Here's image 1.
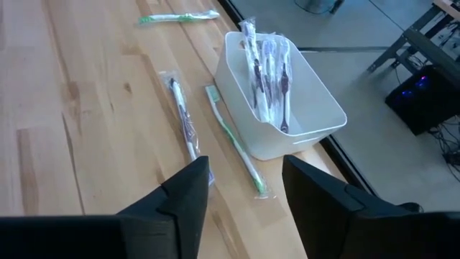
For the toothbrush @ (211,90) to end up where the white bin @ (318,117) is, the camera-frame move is 17 cm right, 4 cm down and 0 cm forward.
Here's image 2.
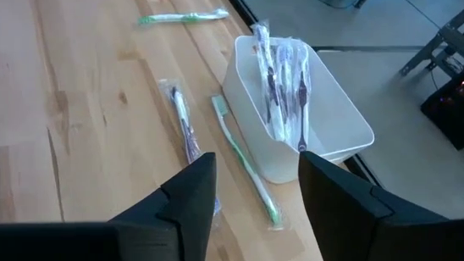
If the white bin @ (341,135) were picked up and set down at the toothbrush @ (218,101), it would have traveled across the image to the left.
